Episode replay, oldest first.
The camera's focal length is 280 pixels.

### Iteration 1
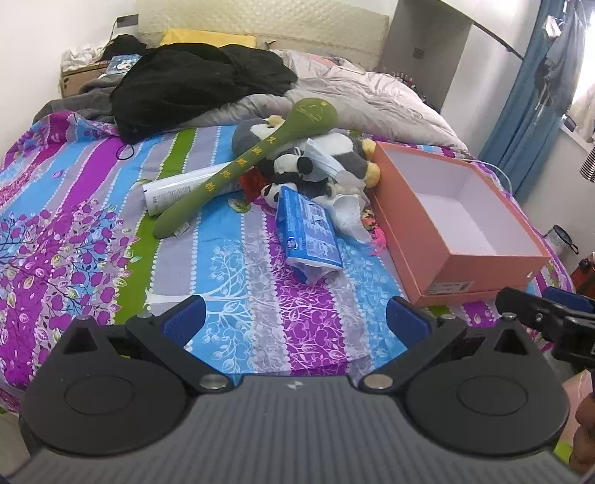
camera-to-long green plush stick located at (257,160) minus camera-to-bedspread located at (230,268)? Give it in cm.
~9.1 cm

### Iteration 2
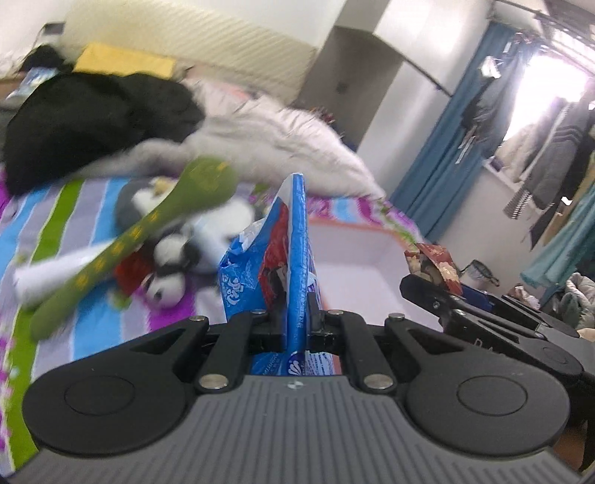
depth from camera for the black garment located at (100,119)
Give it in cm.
~43.8 cm
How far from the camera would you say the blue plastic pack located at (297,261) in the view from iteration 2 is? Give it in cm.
~12.3 cm
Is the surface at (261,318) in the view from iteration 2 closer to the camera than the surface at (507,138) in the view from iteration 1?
yes
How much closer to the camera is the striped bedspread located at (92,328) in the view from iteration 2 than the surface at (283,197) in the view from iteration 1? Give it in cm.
13.1 cm
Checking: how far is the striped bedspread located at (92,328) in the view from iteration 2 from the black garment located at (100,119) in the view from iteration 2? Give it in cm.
~42.4 cm
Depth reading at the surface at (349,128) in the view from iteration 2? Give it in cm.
~206.6 cm
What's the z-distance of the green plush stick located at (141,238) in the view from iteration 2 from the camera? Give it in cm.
~36.9 cm
